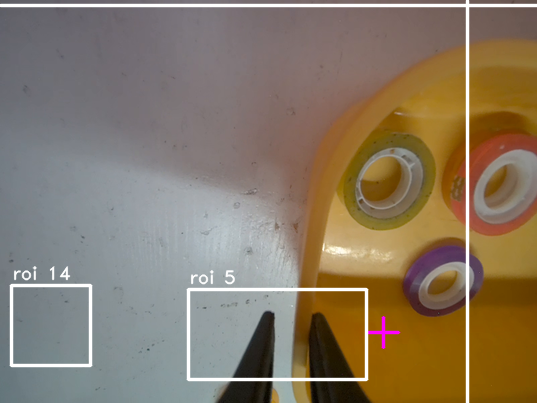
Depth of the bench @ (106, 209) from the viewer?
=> 0.139 m.
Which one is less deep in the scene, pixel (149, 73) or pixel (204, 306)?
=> Pixel (149, 73).
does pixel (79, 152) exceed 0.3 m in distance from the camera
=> No.
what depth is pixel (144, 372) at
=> 0.189 m.
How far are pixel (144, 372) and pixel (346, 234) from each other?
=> 0.187 m.
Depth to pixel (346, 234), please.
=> 0.140 m.
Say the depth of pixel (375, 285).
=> 0.156 m.
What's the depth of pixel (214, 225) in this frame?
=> 0.142 m.
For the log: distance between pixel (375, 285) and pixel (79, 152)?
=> 0.194 m.
